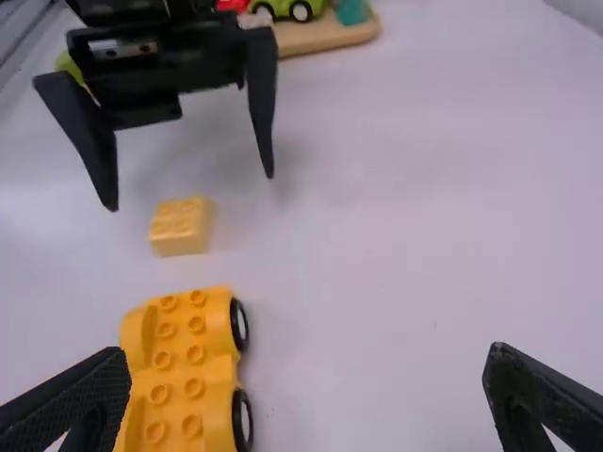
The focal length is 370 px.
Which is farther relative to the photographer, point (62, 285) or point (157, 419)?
point (62, 285)

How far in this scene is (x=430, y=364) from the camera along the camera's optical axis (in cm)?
18.4

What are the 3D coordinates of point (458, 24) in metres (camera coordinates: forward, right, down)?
(0.424, 0.180, -0.238)

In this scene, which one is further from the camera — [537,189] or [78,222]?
[78,222]

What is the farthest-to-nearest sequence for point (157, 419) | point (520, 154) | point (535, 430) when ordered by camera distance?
point (520, 154) > point (157, 419) > point (535, 430)

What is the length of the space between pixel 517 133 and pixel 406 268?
0.529 feet

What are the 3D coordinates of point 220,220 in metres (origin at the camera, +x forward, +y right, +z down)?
(0.267, -0.059, -0.007)

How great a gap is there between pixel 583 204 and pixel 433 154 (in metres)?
0.103

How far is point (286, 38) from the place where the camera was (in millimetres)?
446

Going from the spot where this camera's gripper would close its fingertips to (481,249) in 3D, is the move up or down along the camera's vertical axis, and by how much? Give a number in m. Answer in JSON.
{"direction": "up", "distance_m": 0.023}

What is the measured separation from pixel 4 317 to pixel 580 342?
33.5 centimetres

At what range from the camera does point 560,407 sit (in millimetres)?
67

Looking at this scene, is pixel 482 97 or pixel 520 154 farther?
pixel 482 97

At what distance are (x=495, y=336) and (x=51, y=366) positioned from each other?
0.245 meters

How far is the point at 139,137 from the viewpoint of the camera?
0.352 meters

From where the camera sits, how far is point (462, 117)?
0.311 meters

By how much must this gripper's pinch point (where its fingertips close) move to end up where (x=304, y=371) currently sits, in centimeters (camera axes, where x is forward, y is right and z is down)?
(9.5, 0.0, 3.8)

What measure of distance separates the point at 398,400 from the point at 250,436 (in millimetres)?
71

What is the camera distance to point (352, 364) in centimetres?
18.9

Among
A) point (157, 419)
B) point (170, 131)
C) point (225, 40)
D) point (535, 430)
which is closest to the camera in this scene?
point (535, 430)

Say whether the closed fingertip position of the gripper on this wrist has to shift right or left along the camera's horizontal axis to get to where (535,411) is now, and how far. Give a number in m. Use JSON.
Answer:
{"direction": "right", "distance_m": 0.047}

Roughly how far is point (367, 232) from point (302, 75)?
224 millimetres

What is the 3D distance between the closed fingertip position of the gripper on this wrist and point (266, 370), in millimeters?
107

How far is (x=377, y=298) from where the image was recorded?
212 millimetres

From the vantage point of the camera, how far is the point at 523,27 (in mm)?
400

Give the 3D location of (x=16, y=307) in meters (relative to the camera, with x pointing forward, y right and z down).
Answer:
(0.239, -0.187, 0.051)

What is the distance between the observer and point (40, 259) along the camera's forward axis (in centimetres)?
26.5
